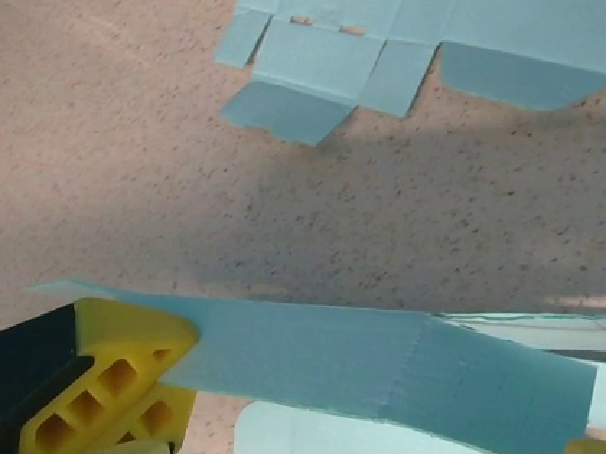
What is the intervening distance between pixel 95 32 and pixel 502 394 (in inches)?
20.68

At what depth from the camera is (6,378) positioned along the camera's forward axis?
170 mm

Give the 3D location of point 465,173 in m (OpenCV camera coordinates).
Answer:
(0.088, -0.029, 0.300)

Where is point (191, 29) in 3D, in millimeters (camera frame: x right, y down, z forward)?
(-87, -155, 463)

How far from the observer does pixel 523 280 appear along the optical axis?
27.0 centimetres

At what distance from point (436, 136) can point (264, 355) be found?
0.193 meters

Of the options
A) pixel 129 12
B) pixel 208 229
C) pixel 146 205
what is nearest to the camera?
pixel 208 229

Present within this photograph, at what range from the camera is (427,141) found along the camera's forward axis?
1.041 ft

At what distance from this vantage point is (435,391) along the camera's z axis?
0.134 m

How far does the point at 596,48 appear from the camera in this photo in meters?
0.270

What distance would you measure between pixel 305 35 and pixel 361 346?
0.285m

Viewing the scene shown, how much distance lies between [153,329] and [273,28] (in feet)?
0.924

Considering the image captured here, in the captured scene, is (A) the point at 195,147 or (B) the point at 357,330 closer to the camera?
(B) the point at 357,330

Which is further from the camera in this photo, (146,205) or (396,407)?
(146,205)

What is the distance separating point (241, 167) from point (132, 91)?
0.156 meters

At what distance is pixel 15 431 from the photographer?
0.156 meters

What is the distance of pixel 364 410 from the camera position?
134mm

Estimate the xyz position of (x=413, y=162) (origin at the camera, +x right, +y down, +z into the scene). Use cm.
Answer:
(6.3, -3.7, 32.1)

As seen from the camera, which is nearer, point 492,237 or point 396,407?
point 396,407

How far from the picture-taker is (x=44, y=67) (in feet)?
1.941

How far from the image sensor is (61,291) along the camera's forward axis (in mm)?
500

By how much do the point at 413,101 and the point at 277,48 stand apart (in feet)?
0.397

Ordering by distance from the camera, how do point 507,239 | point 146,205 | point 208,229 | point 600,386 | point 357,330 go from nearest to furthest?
point 357,330 < point 600,386 < point 507,239 < point 208,229 < point 146,205
